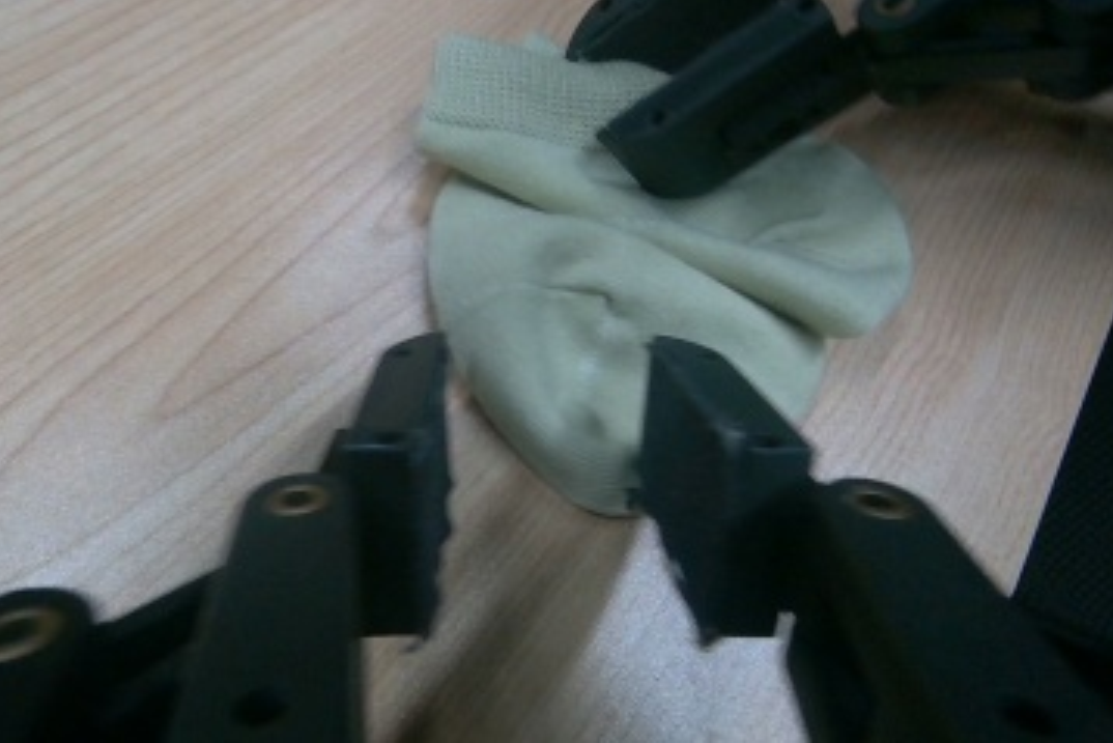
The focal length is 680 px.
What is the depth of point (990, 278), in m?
0.146
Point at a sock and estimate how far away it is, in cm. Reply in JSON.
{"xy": [635, 290], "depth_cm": 10.8}
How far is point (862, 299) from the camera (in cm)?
10.9
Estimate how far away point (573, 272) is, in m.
0.108
